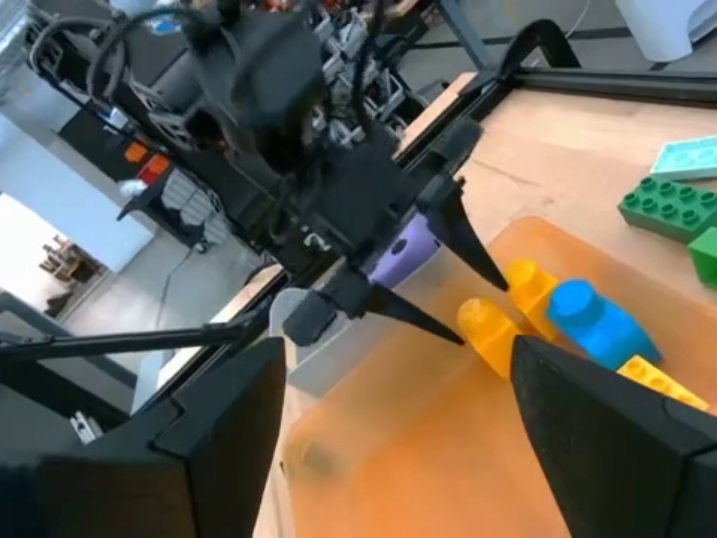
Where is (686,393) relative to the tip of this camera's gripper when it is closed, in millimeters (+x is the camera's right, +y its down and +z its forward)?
(154, 43, 130)

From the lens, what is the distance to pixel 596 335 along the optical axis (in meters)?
0.28

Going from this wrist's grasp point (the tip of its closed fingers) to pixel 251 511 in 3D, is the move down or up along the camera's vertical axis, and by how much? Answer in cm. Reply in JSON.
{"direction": "down", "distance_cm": 2.3}

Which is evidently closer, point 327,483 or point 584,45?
point 327,483

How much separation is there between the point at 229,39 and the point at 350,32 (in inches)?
78.71

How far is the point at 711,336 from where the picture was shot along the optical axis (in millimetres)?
240

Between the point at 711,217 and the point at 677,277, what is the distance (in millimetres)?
42

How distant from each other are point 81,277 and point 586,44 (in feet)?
14.98

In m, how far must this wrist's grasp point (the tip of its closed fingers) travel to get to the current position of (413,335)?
0.25

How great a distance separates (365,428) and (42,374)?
0.49m

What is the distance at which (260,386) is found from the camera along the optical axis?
0.09m

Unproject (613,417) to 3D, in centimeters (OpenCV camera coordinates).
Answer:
(3.7, 2.2, 7.1)

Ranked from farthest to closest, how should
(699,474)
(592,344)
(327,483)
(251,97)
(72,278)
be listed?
(72,278)
(327,483)
(592,344)
(251,97)
(699,474)

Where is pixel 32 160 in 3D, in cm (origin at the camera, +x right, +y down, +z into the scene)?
(-296.2, -98.1, 427.8)

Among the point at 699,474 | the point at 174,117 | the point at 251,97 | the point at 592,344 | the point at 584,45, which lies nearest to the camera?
the point at 699,474

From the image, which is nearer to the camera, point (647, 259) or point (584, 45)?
point (647, 259)

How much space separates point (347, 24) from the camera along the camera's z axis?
2.04 meters

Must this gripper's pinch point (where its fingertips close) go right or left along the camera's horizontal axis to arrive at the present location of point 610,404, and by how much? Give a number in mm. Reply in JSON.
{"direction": "right", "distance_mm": 29}

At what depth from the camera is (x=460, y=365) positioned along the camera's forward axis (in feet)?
1.26

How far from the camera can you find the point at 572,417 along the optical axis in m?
0.08

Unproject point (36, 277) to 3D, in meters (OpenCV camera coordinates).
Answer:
(-3.043, 0.078, 4.456)

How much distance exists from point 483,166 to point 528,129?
0.208 ft

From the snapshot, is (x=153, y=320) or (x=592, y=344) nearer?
(x=592, y=344)

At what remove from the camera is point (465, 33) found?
2.36m

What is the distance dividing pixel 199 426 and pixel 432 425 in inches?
12.99

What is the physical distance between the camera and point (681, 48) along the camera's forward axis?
1.81m

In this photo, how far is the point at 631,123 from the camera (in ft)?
1.44
